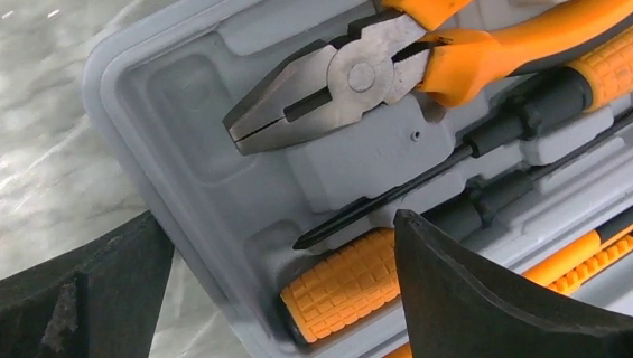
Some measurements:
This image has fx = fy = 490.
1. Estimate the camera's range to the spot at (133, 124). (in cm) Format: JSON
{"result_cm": 12.6}
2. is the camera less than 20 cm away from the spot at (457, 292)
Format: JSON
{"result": true}
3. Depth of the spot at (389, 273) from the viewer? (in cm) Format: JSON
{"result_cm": 15.7}
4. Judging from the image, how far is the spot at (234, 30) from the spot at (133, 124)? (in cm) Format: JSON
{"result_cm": 3.7}
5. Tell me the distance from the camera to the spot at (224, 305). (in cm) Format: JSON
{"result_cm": 14.8}
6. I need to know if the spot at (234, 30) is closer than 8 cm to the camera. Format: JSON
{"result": false}
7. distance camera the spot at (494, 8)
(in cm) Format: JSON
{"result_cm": 15.5}
